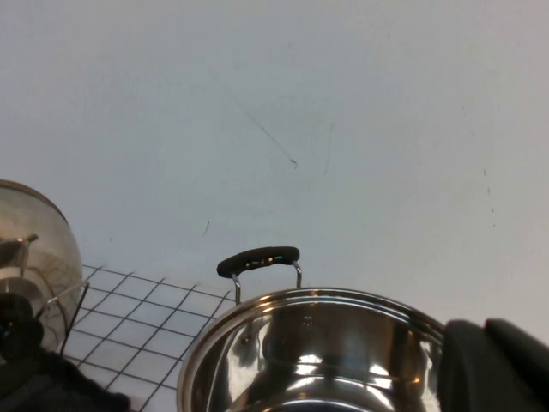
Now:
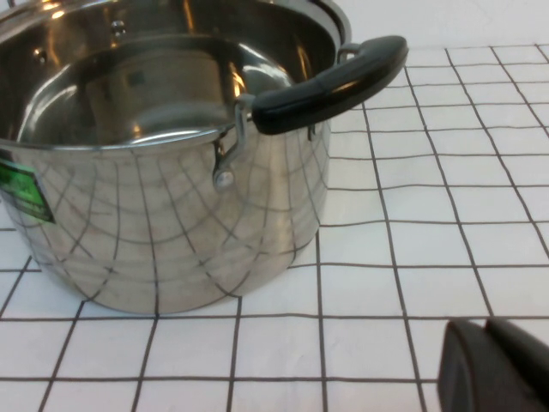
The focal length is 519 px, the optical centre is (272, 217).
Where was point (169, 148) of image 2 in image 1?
out of view
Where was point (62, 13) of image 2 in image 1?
[270, 308]
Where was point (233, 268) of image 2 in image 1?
out of view
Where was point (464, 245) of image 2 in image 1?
out of view
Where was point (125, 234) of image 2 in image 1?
out of view
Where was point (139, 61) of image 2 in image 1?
[317, 346]
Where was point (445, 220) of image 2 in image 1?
out of view
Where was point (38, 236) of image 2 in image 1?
out of view
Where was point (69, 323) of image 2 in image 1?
out of view
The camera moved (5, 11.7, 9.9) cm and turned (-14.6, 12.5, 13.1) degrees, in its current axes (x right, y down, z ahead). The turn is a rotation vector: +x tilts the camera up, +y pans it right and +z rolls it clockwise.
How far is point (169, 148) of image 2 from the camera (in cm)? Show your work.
Match in image 1: out of view, so can't triangulate
Estimated depth ≈ 22.4 cm
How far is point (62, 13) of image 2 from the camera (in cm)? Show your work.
Match in image 1: (270, 308)
Lens distortion: small
Corrected for the turn = (270, 308) rotated by (14.6, -12.5, -13.1) degrees = (162, 187)
Shift in y = 187 - 13 = 174 px
Pixels from centre = 187 - 217 = -30 px
Depth = (focal length * move down - pixels from centre * move ahead) / shift = (519 * 11.7 - (-30) * 9.9) / 174 = (6072.3 - (-297)) / 174 = 6369.3 / 174 = 36.6 cm
